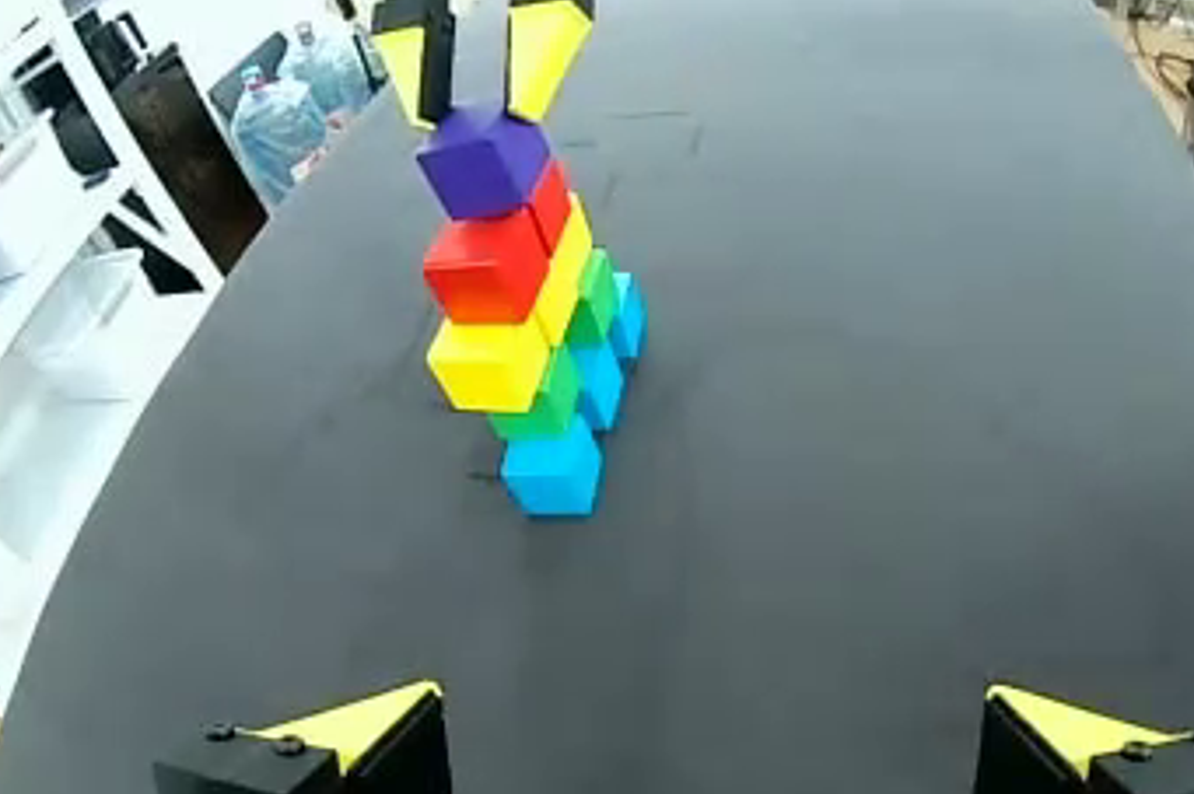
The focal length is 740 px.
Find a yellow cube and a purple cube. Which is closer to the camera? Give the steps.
Yellow cube: at (491, 369), depth ≈ 24.4 cm
Purple cube: at (484, 159), depth ≈ 21.5 cm
Compare the depths: 21.5 < 24.4
Closer: purple cube
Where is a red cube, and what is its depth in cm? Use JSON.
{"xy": [484, 264], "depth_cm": 22.6}
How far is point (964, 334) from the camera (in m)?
0.334
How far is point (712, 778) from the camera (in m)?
0.233
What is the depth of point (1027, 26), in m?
0.539
